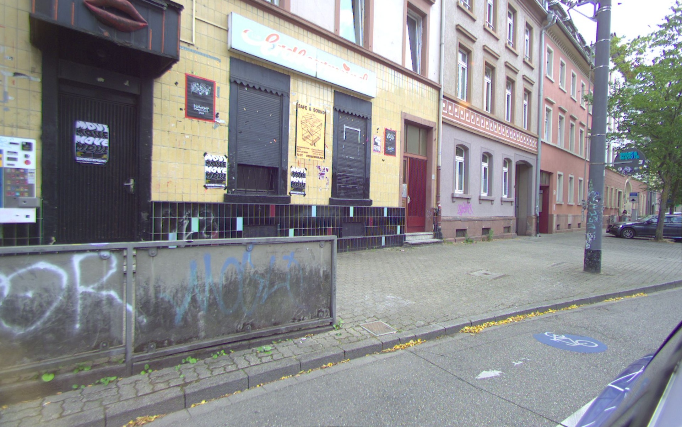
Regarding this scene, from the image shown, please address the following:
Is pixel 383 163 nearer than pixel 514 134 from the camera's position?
Yes

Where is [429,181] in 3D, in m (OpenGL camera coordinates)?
(3.13, 0.91, -11.79)

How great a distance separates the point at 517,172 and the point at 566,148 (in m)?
8.01

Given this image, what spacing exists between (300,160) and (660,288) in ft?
26.2

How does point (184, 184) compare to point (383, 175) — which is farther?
point (383, 175)

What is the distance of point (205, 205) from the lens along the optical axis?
636 cm

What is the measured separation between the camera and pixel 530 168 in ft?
61.3

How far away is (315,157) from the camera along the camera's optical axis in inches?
326

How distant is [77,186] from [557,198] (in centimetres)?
2318

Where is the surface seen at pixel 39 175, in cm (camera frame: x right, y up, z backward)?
(-414, 45, -491)

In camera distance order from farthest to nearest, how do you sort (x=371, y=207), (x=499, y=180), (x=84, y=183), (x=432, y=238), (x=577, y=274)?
1. (x=499, y=180)
2. (x=432, y=238)
3. (x=371, y=207)
4. (x=577, y=274)
5. (x=84, y=183)

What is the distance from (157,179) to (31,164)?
5.61ft

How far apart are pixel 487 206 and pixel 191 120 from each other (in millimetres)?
12220

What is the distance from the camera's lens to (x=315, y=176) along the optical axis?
8266mm

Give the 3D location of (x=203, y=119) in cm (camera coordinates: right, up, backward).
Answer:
(-243, 157, -643)

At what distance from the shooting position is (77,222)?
5.35 metres

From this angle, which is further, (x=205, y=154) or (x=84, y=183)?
(x=205, y=154)

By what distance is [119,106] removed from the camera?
568 cm

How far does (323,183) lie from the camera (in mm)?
8451

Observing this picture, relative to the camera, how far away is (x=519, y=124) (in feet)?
54.1

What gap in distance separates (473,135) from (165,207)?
11481mm

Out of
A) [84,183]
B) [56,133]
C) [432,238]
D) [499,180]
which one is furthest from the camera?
[499,180]

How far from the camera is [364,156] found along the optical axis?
9.37 m
